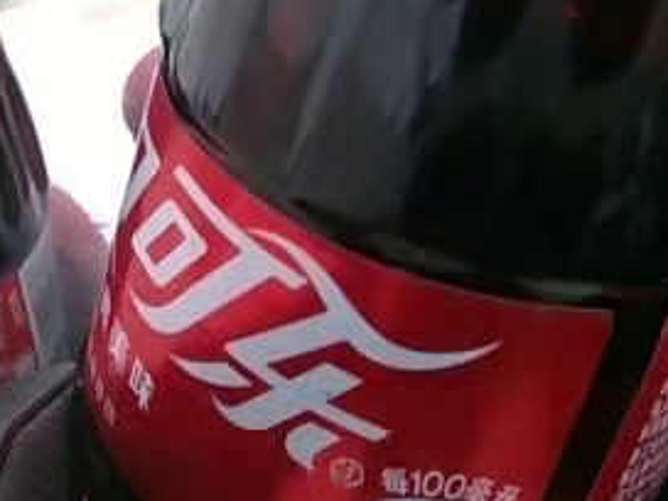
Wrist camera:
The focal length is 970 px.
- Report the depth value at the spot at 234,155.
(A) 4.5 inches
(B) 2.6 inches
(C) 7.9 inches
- (B) 2.6 inches
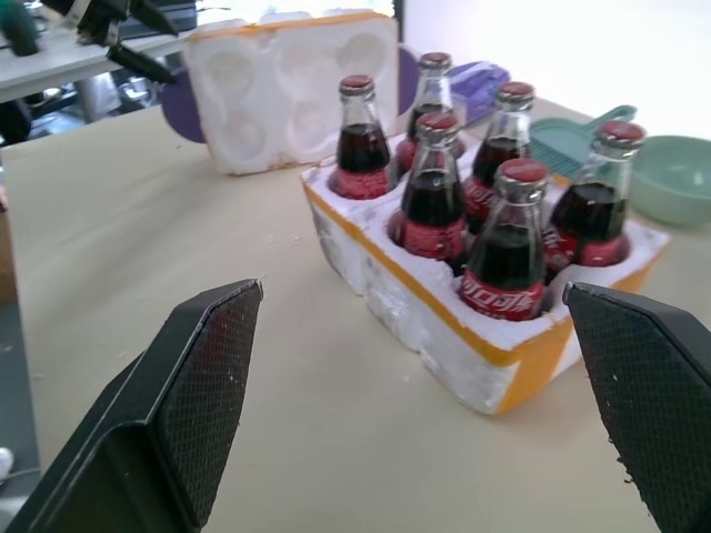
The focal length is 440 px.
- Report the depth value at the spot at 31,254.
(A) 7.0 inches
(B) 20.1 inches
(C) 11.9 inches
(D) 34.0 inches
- (B) 20.1 inches
